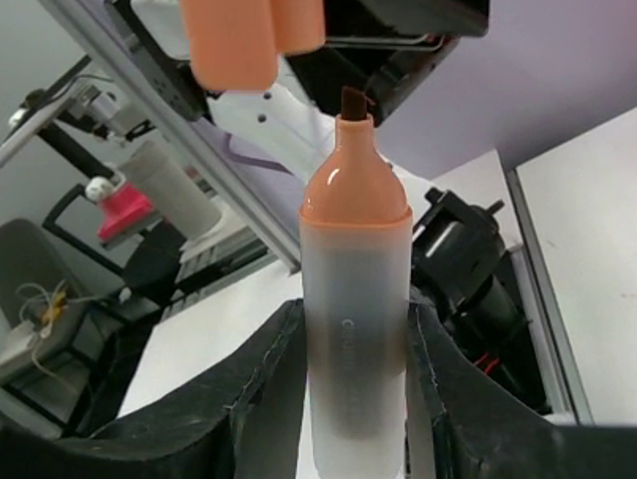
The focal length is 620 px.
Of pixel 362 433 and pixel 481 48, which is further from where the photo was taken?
pixel 481 48

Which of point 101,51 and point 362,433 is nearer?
point 362,433

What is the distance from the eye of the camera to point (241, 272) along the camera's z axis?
97.8 centimetres

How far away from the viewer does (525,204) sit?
0.66 meters

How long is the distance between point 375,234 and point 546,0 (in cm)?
63.1

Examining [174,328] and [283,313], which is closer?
[283,313]

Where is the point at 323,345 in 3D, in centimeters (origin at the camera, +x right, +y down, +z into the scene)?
(0.1, 2.4, 14.0)

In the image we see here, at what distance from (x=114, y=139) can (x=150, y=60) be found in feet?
3.40

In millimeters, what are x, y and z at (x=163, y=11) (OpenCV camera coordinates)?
(-105, -156, 435)

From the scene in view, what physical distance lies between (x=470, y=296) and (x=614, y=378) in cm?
12.5

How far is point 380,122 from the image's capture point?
314mm

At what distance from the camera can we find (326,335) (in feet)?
0.45

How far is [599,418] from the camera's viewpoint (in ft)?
1.43

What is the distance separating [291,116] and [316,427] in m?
0.36

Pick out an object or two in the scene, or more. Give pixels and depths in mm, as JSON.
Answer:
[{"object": "capless orange marker", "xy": [356, 321], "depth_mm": 134}]

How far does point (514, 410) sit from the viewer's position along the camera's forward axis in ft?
0.27

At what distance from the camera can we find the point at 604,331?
1.587ft

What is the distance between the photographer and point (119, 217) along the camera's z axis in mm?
1454
